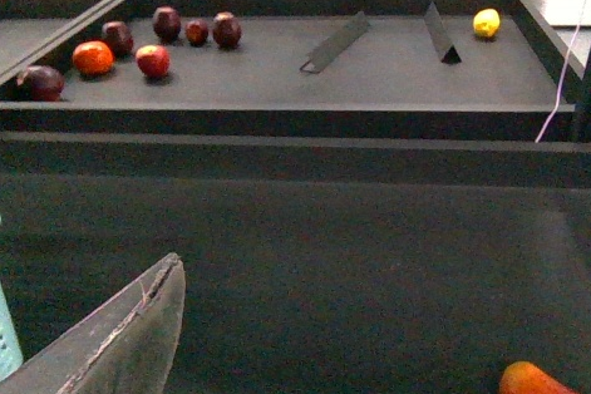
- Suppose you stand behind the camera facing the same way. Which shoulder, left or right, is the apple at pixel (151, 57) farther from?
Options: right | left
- right
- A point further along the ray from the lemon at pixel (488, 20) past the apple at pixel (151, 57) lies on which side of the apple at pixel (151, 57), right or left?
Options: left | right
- left
